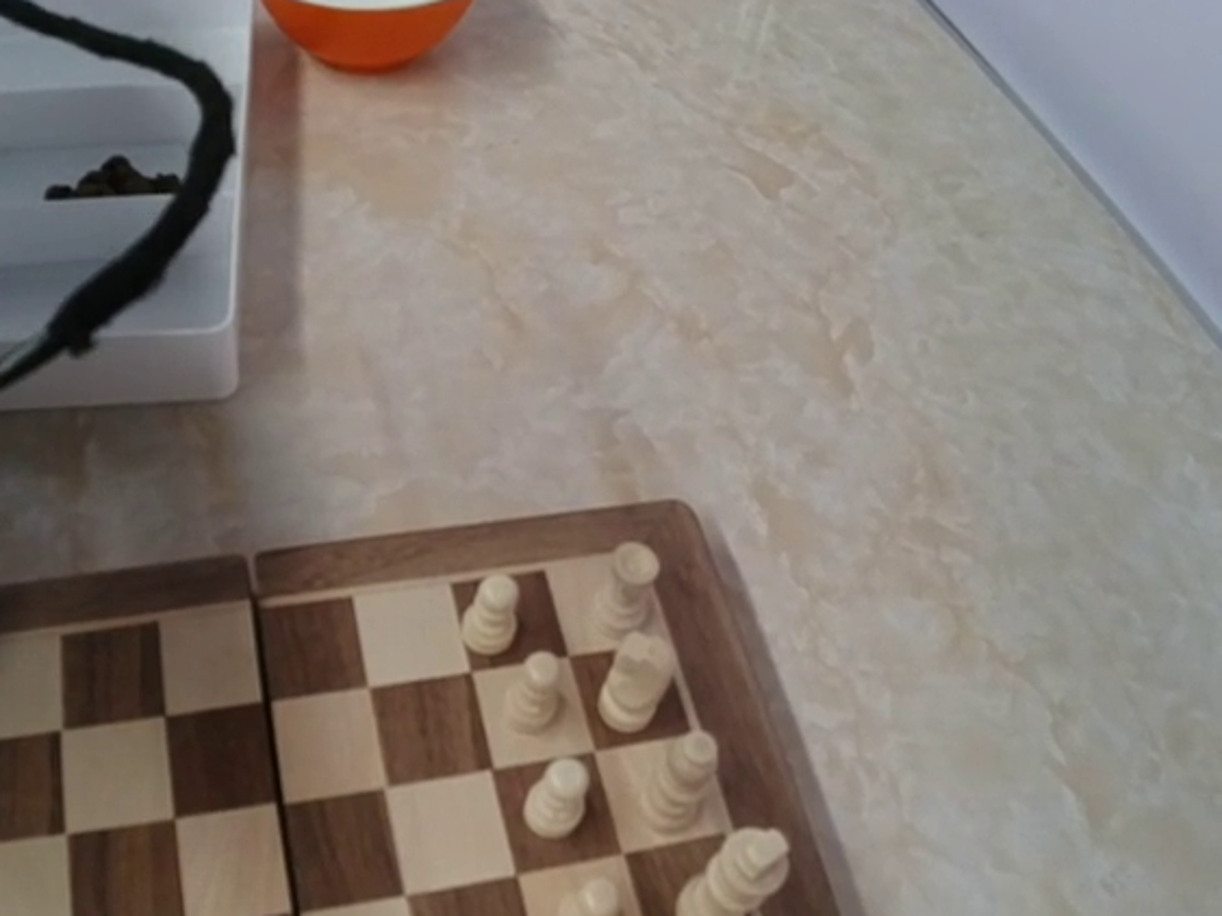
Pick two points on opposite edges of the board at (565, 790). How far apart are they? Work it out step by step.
Real size ≈ 14.4 cm
Opposite edges: (284, 826), (788, 763)
Apparent size = √((788 - 284)² + (826 - 763)²) = 508 px
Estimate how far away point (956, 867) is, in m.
0.326
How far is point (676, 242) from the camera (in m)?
0.479
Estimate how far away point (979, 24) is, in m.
0.638
